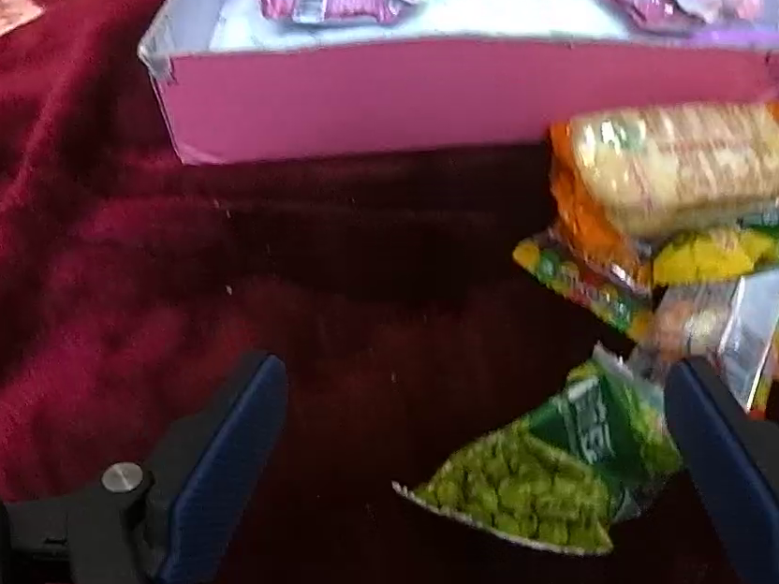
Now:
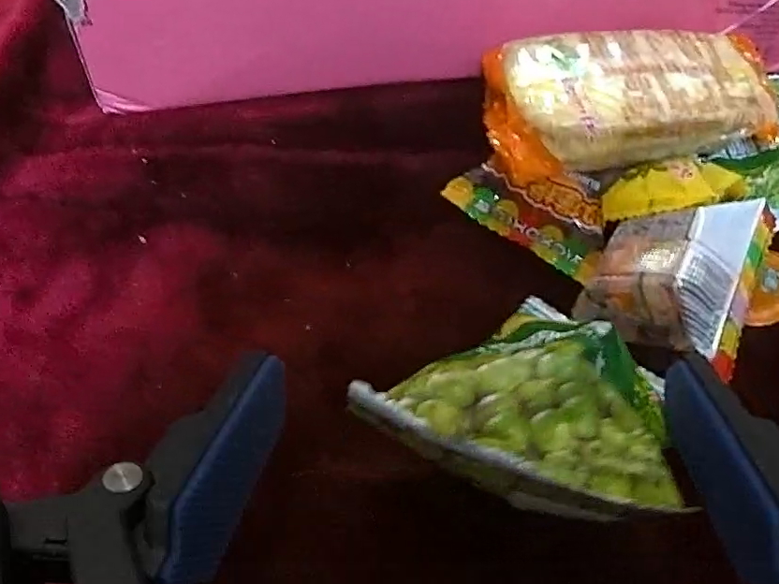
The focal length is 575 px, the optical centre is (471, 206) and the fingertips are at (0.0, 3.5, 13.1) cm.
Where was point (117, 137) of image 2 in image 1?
[197, 188]
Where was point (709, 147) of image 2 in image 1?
[747, 215]
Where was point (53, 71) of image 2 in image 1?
[124, 115]
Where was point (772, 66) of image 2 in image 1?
out of view
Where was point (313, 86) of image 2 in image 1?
[384, 146]
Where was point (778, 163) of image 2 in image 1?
out of view
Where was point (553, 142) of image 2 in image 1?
[615, 216]
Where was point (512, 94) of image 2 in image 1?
[580, 171]
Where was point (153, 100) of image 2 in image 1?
[231, 154]
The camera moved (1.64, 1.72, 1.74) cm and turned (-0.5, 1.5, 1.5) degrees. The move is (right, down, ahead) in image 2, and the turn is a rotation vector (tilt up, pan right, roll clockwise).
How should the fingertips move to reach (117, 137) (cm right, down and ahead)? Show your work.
Match in image 1: (197, 188)
Lens distortion: too large to triangulate
Depth by eye ≈ 15.9 cm
Right of the camera ≈ -11.4 cm
Down from the camera ≈ -2.3 cm
From the fingertips = (right, down, depth) − fingertips = (-11.4, -2.3, 15.9) − (0.0, 3.5, 13.1) = (-11.4, -5.8, 2.8) cm
Is that point where the fingertips would close? no
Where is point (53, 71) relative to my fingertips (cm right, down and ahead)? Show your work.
Match in image 1: (124, 115)
Lens distortion: too large to triangulate
Depth by eye ≈ 17.0 cm
Right of the camera ≈ -15.7 cm
Down from the camera ≈ -5.1 cm
From the fingertips = (right, down, depth) − fingertips = (-15.7, -5.1, 17.0) − (0.0, 3.5, 13.1) = (-15.7, -8.6, 3.9) cm
Is that point where the fingertips would close? no
